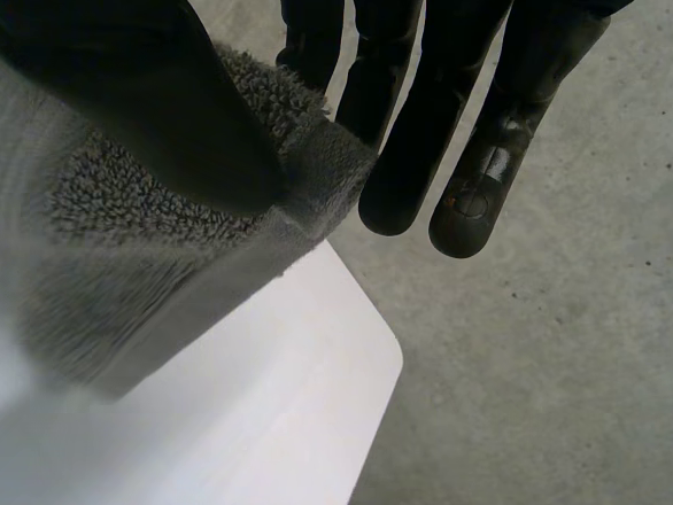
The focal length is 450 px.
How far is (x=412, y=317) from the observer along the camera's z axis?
78.8 centimetres

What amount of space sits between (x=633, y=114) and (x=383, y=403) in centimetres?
51.5

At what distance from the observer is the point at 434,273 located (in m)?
0.75

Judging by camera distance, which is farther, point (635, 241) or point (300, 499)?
point (635, 241)

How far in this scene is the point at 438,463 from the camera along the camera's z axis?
2.858 ft

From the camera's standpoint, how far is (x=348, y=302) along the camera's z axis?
2.414 feet

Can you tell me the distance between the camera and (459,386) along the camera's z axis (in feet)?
2.62

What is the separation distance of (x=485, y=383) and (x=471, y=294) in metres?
0.17

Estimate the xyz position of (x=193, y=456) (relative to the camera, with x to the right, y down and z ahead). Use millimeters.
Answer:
(-124, 176, 388)

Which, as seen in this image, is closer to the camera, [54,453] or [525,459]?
[54,453]

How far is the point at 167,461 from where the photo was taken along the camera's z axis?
36.7cm

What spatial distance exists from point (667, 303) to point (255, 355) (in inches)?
22.52

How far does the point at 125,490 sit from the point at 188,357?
0.13 metres

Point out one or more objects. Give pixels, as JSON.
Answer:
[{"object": "towel", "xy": [129, 235]}]

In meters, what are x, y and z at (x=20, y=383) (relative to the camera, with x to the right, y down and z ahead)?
(-0.225, 0.094, 0.312)

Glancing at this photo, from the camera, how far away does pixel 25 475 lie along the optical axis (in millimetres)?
289

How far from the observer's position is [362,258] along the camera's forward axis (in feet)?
2.58
